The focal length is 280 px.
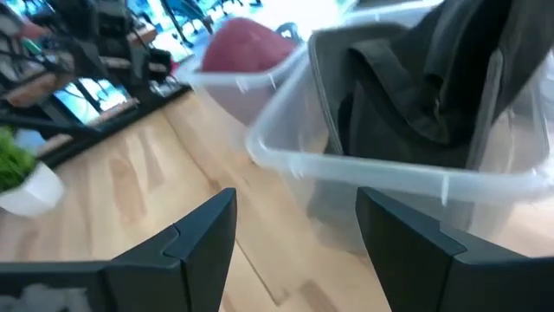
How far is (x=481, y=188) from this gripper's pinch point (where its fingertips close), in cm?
10.3

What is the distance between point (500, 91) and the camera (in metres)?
0.176

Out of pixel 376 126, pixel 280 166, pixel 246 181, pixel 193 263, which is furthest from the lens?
pixel 246 181

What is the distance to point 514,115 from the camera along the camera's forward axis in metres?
0.206

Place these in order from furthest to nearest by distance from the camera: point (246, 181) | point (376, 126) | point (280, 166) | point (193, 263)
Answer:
point (246, 181) → point (376, 126) → point (280, 166) → point (193, 263)

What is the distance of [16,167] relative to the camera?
457mm

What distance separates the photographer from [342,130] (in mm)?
301

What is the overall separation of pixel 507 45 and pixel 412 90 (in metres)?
0.105

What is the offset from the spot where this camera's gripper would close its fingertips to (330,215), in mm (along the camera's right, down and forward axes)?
(38, 35, 150)

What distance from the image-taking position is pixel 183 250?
0.203 feet

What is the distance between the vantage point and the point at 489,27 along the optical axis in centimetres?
17.6

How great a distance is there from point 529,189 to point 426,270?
113 millimetres

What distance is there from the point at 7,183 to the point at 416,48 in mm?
629

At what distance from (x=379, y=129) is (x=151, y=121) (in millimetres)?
547

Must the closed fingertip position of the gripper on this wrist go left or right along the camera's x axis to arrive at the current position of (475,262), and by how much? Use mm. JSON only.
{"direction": "right", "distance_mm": 29}

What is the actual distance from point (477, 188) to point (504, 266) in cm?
12.1

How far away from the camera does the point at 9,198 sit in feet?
1.502

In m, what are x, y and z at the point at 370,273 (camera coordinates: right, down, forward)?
(0.087, 0.109, 0.262)

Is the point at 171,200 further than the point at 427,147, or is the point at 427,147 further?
the point at 171,200

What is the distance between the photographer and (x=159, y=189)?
456mm

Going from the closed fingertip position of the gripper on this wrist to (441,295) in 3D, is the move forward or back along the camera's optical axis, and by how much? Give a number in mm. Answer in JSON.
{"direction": "back", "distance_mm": 49}

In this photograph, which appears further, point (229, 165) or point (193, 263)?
point (229, 165)

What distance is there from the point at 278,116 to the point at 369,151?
100 millimetres

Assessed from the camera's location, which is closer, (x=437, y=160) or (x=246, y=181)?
(x=437, y=160)

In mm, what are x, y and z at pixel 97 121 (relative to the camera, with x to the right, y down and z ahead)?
(-435, -86, 674)

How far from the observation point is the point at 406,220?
7.5 centimetres

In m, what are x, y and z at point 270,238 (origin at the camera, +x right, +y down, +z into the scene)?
(-0.008, 0.094, 0.324)
